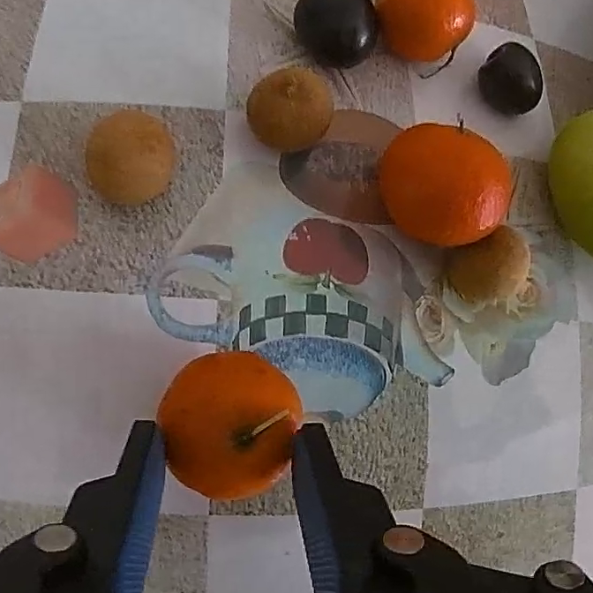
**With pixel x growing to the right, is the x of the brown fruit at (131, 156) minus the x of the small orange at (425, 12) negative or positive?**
negative

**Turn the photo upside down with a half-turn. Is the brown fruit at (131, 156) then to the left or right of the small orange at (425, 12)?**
right

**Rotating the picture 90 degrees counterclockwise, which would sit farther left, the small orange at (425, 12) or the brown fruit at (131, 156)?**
the small orange

